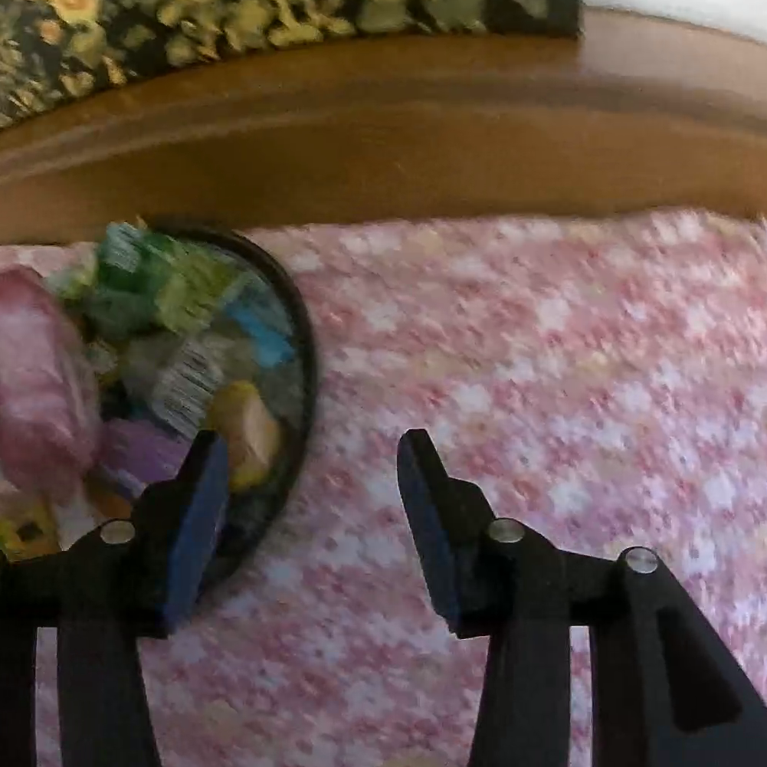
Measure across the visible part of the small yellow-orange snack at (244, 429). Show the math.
Actual size ~ 3.3 cm
Endpoints: (228, 385), (264, 481)
Size in pixels = sqrt((264 - 228)**2 + (481 - 385)**2) = 103 px
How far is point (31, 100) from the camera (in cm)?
21.3
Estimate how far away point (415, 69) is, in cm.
14.8
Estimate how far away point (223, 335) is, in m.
0.164
